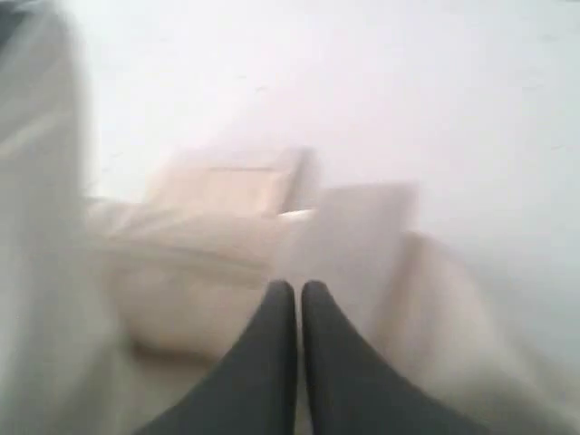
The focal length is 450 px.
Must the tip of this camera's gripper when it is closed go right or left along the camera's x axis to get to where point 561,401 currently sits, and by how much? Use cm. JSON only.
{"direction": "right", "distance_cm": 12.3}

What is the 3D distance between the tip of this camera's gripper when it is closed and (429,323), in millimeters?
141

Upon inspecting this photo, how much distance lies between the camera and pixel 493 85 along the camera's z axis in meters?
0.32

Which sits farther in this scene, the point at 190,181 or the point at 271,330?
the point at 190,181

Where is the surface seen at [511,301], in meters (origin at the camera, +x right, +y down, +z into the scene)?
(0.118, 0.054, 0.239)

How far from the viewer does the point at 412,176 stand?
0.975 ft

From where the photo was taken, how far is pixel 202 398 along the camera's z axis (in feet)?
0.23

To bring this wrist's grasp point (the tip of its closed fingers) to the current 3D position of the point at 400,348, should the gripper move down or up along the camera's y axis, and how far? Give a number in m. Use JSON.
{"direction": "down", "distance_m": 0.043}

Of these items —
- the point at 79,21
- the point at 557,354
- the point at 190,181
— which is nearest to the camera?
the point at 557,354

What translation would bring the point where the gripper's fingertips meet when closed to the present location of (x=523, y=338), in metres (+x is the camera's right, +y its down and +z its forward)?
(0.117, 0.036, 0.107)

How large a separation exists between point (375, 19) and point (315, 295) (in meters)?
0.35

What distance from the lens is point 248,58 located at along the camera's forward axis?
0.42m

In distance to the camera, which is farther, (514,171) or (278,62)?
(278,62)

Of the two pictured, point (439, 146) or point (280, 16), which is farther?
point (280, 16)

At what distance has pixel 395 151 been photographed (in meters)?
0.31

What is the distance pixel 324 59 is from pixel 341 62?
0.66 inches

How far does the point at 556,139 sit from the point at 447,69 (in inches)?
3.85

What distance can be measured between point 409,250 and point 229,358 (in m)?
0.20

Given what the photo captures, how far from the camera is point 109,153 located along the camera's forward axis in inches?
15.44

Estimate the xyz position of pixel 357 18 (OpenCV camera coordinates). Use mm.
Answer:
(62, -165, 408)

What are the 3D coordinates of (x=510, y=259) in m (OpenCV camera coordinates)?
(0.124, 0.033, 0.251)

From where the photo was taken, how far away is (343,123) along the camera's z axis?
0.34 meters

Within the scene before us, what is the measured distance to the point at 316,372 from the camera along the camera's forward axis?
0.261 feet

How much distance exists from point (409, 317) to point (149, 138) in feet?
0.87

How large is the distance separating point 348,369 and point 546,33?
0.35 metres

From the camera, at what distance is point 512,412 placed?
0.671 feet

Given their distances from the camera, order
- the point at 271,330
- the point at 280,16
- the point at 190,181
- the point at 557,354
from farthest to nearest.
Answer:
the point at 280,16
the point at 190,181
the point at 557,354
the point at 271,330
